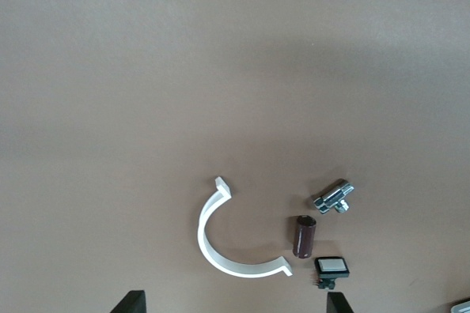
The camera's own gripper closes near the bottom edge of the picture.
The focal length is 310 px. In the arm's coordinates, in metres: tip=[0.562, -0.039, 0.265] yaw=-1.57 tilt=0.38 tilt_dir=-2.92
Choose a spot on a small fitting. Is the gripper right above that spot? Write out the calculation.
Small fitting: pixel (332, 197)
Spot straight below the gripper: (229, 151)
Gap right in the picture ≈ 0.143 m
Gap up in the picture ≈ -0.072 m
Picture right, in the arm's axes = (cos(yaw), sin(yaw)) = (cos(-1.57), sin(-1.57)) = (0.001, -1.000)
Picture up, in the arm's axes = (-sin(yaw), cos(yaw)) = (1.000, 0.001)
Move = gap right × picture right + gap up × picture up = 0.143 × (0.001, -1.000) + (-0.072) × (1.000, 0.001) = (-0.072, -0.143) m
Goal = tip + move = (0.562, -0.039) + (-0.072, -0.143) = (0.490, -0.182) m
Length of the move = √((-0.072)² + (-0.143)²) = 0.160 m
Lined up (within 0.02 m)? 0.160 ≥ 0.02, so no
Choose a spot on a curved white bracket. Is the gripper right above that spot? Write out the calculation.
Curved white bracket: pixel (217, 259)
Spot straight below the gripper: (229, 151)
Gap right in the picture ≈ -0.028 m
Gap up in the picture ≈ -0.170 m
Picture right, in the arm's axes = (cos(yaw), sin(yaw)) = (cos(-1.57), sin(-1.57)) = (0.001, -1.000)
Picture up, in the arm's axes = (-sin(yaw), cos(yaw)) = (1.000, 0.001)
Move = gap right × picture right + gap up × picture up = -0.028 × (0.001, -1.000) + (-0.170) × (1.000, 0.001) = (-0.170, 0.028) m
Goal = tip + move = (0.562, -0.039) + (-0.170, 0.028) = (0.392, -0.011) m
Length of the move = √((-0.170)² + 0.028²) = 0.172 m
Lined up (within 0.02 m)? 0.172 ≥ 0.02, so no
